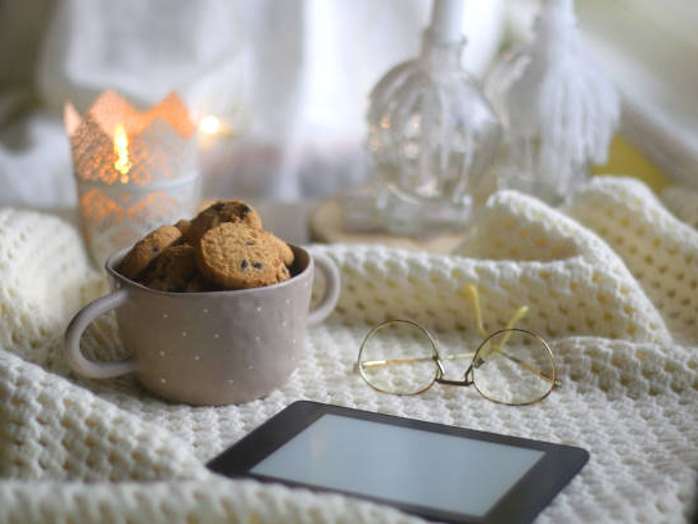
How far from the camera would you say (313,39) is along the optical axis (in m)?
1.30

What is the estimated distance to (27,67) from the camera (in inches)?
59.6

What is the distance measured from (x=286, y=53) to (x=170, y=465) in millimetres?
952

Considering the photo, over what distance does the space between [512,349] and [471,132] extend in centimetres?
29

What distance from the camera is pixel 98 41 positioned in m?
1.33

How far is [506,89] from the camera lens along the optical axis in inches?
36.6

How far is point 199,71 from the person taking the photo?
4.34 ft

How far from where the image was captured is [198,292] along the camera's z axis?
0.55 m

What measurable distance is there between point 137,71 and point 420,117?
0.62 meters

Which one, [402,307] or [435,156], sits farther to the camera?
[435,156]

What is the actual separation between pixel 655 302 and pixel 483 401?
229 millimetres

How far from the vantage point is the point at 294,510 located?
1.35ft

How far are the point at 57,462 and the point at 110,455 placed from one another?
0.11 ft

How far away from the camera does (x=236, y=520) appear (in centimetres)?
41

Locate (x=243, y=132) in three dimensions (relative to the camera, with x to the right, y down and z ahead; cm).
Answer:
(-17, -20, 138)

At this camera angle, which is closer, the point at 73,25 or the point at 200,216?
the point at 200,216

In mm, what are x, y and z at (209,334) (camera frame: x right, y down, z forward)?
(-88, 46, 551)

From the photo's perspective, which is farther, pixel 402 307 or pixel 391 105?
pixel 391 105

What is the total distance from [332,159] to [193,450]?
95cm

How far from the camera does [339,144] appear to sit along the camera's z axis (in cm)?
141

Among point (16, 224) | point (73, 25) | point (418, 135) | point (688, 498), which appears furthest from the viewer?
point (73, 25)

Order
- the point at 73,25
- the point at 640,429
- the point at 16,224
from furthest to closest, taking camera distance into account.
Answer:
the point at 73,25 → the point at 16,224 → the point at 640,429

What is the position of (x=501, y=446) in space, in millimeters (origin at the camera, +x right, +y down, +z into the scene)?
(91, 110, 521)
